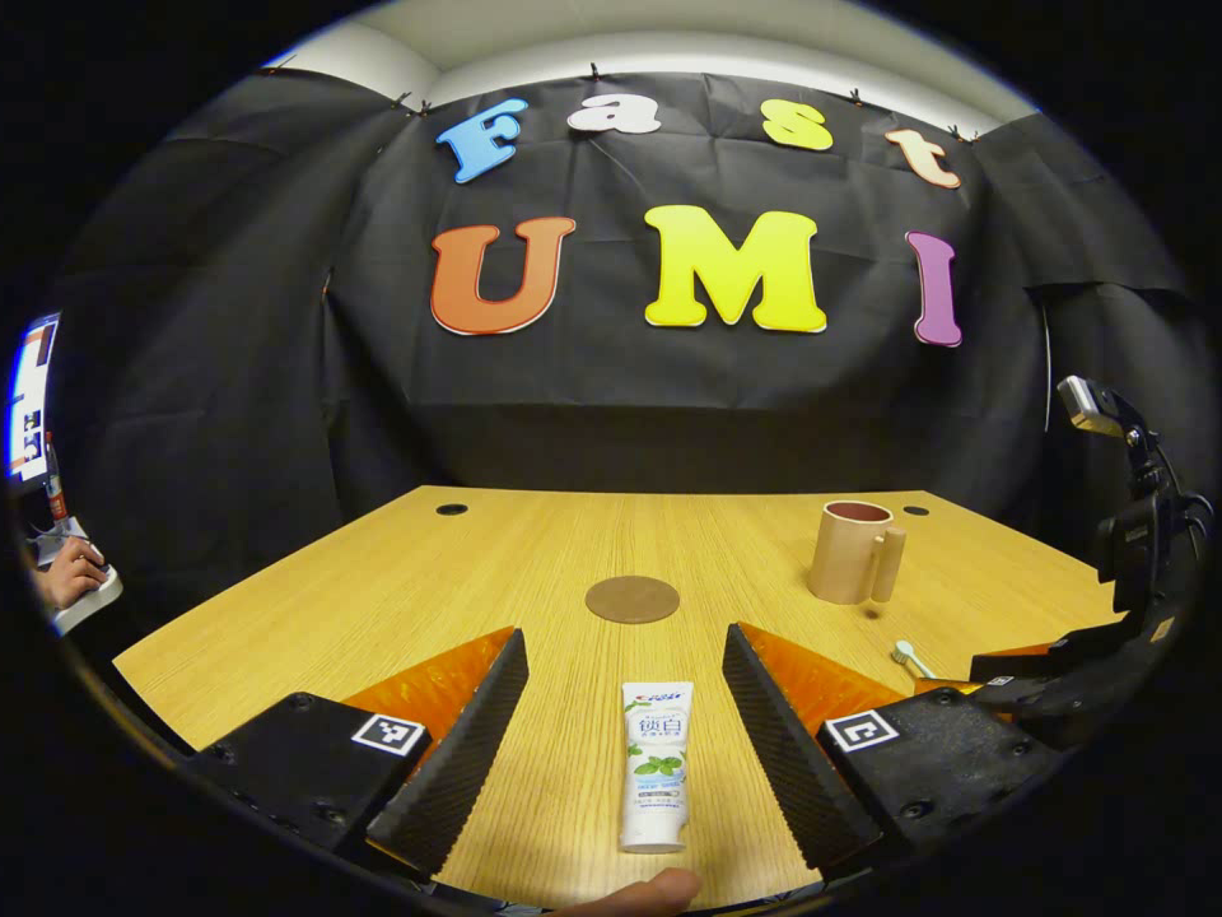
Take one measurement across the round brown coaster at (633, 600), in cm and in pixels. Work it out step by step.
Physical span ≈ 9.2 cm
Edges: (584, 600), (680, 600)
Span in pixels = 680 - 584 = 96 px
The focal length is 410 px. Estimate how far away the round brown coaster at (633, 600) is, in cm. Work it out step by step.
Depth = focal length · physical span / span in pixels = 410 · 9.2 / 96 = 39.3 cm
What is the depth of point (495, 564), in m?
0.430
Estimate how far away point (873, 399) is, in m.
0.678
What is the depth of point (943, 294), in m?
0.598
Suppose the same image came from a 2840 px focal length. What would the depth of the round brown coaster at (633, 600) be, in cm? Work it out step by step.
Depth = focal length · physical span / span in pixels = 2840 · 9.2 / 96 = 272.2 cm
